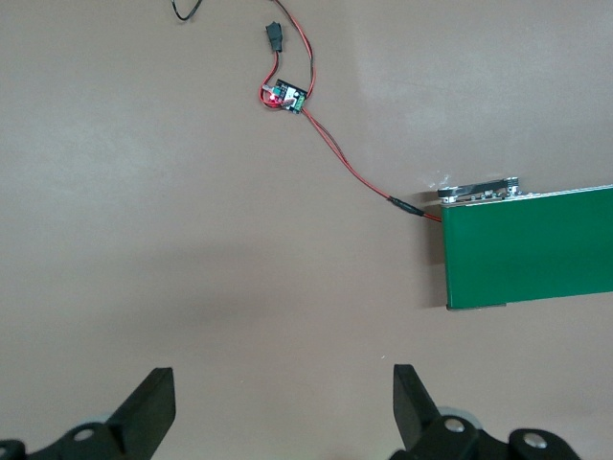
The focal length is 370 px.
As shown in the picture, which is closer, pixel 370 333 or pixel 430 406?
pixel 430 406

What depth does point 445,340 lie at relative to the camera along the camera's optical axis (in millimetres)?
618

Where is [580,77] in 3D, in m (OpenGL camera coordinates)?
(0.397, 0.230, -0.538)

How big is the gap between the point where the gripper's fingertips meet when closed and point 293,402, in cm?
53.7

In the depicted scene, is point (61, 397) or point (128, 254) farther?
point (61, 397)

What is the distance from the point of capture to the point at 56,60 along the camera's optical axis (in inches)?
22.05

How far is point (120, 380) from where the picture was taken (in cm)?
65.3

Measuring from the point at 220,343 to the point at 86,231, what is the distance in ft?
0.949

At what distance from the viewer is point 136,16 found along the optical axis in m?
0.545

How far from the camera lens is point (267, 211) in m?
0.590

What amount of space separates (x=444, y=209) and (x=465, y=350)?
262mm

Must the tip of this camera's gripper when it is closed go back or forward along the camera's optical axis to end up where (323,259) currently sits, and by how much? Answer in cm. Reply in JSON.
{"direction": "forward", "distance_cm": 43.7}

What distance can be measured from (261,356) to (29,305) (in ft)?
1.342

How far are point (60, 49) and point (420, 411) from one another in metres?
0.690

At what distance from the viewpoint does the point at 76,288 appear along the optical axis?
2.051 feet

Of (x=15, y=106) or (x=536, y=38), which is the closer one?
(x=536, y=38)

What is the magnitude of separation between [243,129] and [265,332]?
33.1 centimetres

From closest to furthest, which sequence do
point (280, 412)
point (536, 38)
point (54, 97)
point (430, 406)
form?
1. point (430, 406)
2. point (536, 38)
3. point (54, 97)
4. point (280, 412)

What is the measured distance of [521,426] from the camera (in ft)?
2.100

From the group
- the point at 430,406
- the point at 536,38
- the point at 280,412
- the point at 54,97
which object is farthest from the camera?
the point at 280,412

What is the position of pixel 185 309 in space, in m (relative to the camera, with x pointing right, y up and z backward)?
(-0.209, -0.126, -0.625)

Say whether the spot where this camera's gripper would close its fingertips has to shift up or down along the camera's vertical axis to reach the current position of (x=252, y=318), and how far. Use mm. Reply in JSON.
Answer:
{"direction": "down", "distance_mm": 80}

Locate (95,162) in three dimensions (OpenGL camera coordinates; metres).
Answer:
(-0.341, 0.114, -0.586)

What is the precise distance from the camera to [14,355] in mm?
651

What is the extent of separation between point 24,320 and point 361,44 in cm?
72.0

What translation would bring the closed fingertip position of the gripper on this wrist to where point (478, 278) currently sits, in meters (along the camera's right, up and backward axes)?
(0.251, -0.001, -0.362)

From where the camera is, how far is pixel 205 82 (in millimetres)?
558
